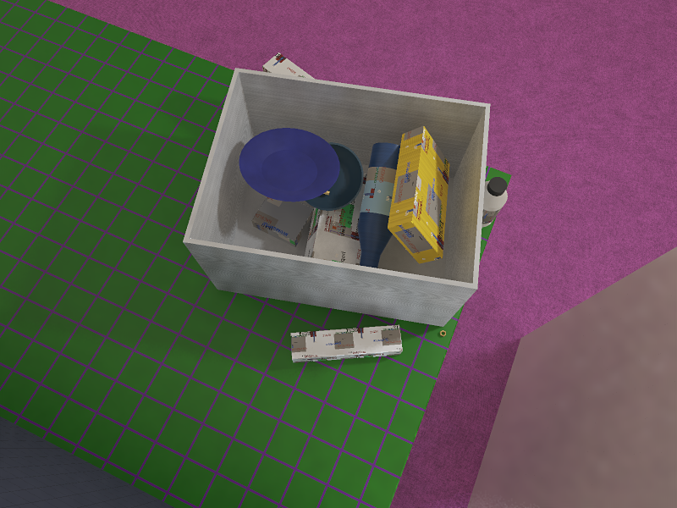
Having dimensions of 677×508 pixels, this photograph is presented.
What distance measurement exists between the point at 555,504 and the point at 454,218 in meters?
0.634

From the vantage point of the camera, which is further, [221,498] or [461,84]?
[461,84]

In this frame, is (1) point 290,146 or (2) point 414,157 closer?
(2) point 414,157

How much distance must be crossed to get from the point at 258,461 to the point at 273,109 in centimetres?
57.8

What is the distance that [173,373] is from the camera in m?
0.835

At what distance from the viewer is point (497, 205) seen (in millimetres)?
859

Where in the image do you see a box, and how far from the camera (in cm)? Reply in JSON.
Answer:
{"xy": [346, 344], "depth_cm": 81.8}

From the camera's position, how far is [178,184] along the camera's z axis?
96.3cm

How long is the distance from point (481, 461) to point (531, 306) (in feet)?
1.873

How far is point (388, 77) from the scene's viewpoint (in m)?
2.190

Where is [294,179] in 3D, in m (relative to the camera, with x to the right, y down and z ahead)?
(-0.070, -0.118, 0.794)

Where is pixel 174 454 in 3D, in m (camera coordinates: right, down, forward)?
(-0.257, 0.314, 0.790)

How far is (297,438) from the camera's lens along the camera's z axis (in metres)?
0.800

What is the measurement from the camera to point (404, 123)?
0.837 metres

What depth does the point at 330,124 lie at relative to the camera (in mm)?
876

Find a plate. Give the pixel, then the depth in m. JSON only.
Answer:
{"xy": [288, 164], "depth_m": 0.810}

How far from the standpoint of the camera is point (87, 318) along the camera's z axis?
0.867 meters

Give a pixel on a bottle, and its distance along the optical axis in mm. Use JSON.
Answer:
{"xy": [377, 203], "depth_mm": 796}

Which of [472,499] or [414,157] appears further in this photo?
[472,499]

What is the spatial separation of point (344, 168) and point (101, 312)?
48.6 centimetres
